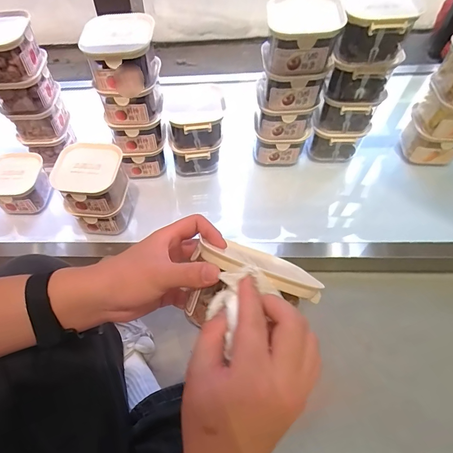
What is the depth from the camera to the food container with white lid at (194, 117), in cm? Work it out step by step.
Edges: (194, 85), (194, 150)
Actual span across the line of sight ≈ 12.8 cm
Span in pixels = 150 − 85 = 65 px
Focal length ≈ 330 px
Depth = focal length × actual span ÷ span in pixels = 330 × 12.8 ÷ 65 = 65.0 cm
